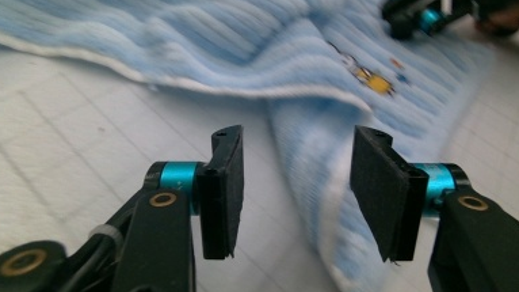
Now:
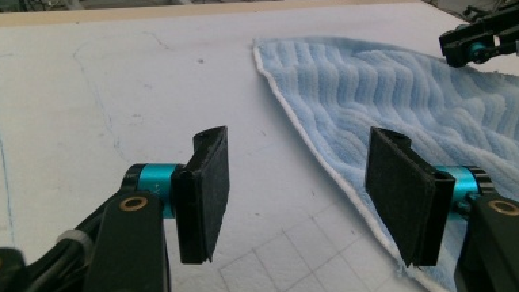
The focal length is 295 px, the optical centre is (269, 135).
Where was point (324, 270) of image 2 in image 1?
[107, 101]
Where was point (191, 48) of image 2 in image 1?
out of view
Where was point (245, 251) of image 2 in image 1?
[14, 97]
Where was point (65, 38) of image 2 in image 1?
out of view
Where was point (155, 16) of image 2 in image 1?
out of view
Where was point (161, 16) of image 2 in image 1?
out of view
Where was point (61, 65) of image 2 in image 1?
out of view
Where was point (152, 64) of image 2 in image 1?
out of view
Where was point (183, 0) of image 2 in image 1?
out of view
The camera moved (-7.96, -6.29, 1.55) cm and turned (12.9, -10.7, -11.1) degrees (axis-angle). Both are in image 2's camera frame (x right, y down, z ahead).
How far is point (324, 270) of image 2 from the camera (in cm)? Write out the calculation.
Match in image 1: (107, 101)
Lens distortion: small
Without the rotation = (107, 101) rotated by (-12.9, 10.7, 11.1) degrees = (176, 145)
Shift in x = 176 − 324 = -148 px
Pixels from centre = 176 − 269 = -93 px
Depth = (focal length × move right − pixels from centre × move ahead) ÷ shift = (295 × (-7.96) − (-93) × 1.55) ÷ (-148) = (-2348.2 − (-144.15)) ÷ (-148) = -2204.05 ÷ (-148) = 14.9 cm
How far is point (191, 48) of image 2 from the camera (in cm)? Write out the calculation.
Match in image 1: out of view, so can't triangulate
Estimated depth ≈ 28.1 cm
